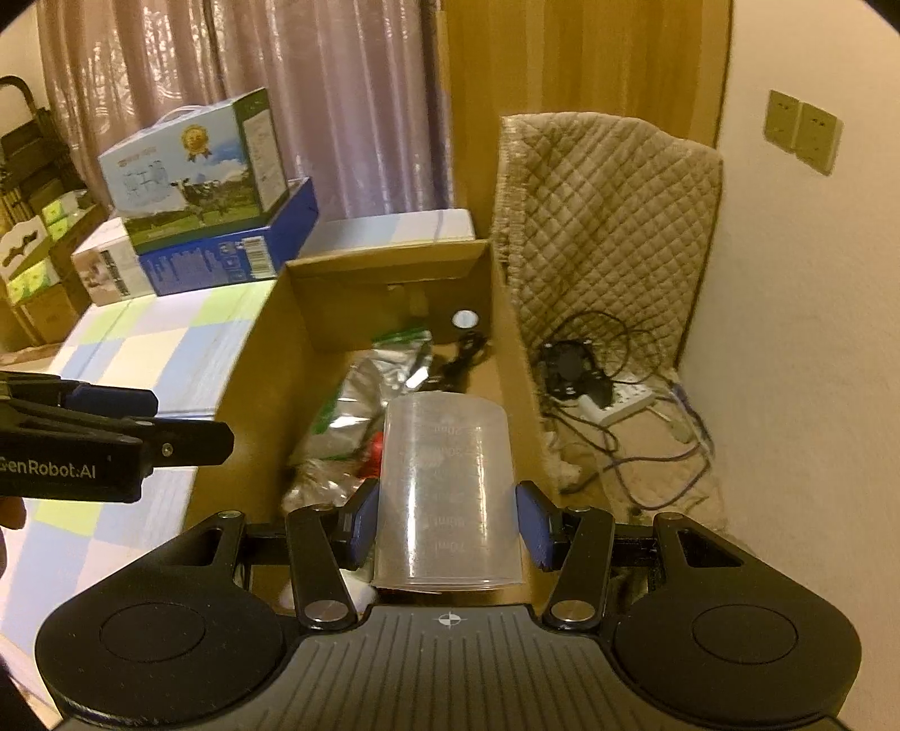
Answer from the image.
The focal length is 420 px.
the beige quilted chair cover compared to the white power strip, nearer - the beige quilted chair cover
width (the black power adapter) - 129 millimeters
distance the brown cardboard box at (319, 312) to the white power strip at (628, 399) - 610 millimeters
